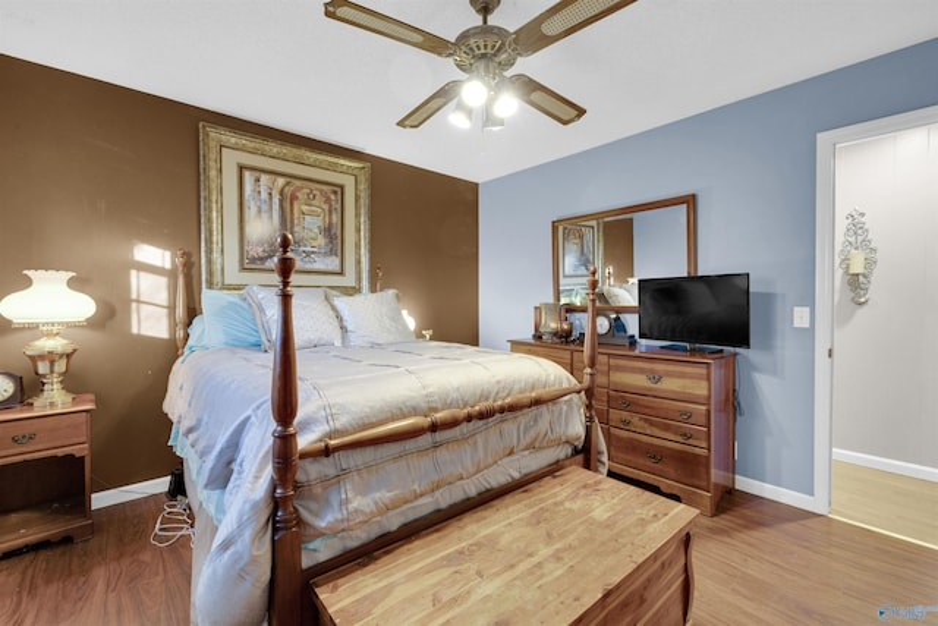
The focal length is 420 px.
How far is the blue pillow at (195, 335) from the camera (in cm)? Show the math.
Edge pixels: (202, 315), (184, 355)
True span ≈ 27.7 cm
Span in the image = √((202 − 184)² + (355 − 315)²) = 44 px
Distance = focal length × true span ÷ span in the image = 420 × 27.7 ÷ 44 = 264.4 cm
